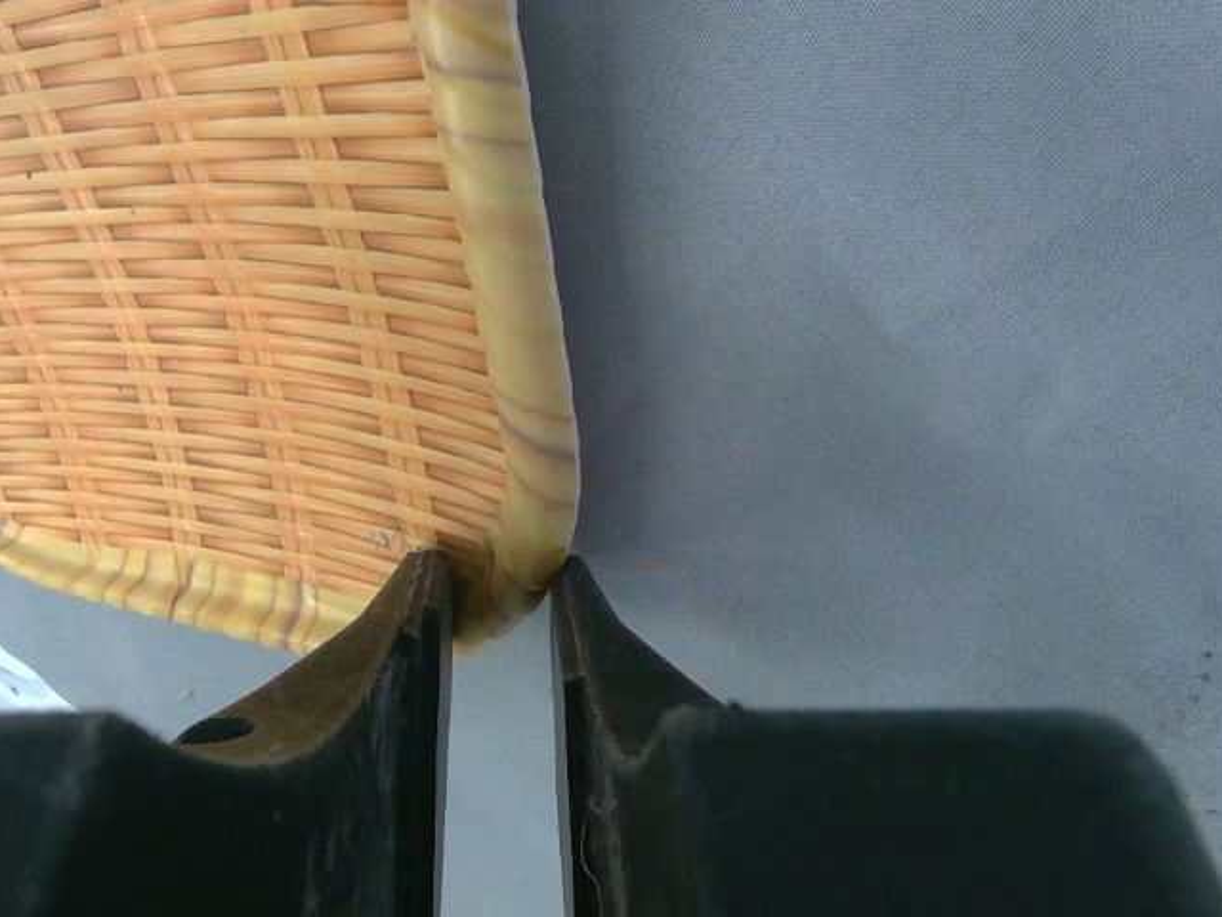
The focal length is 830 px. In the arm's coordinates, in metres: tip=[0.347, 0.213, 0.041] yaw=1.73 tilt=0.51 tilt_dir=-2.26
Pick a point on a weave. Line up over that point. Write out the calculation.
Weave: at (140, 287)
Going straight down, the gripper lands at: (504, 568)
Error right in the image ≈ -0.073 m
Error up in the image ≈ 0.044 m
Image right, in the arm's axes = (cos(yaw), sin(yaw)) = (cos(1.73), sin(1.73)) = (-0.159, 0.987)
Image up, in the arm's axes = (-sin(yaw), cos(yaw)) = (-0.987, -0.159)
Move = error right × image right + error up × image up = -0.073 × (-0.159, 0.987) + 0.044 × (-0.987, -0.159) = (-0.032, -0.079) m
Goal = tip + move = (0.347, 0.213) + (-0.032, -0.079) = (0.315, 0.134) m
Length of the move = √((-0.032)² + (-0.079)²) = 0.085 m
Lined up before the move (within 0.02 m)? 0.085 ≥ 0.02, so no
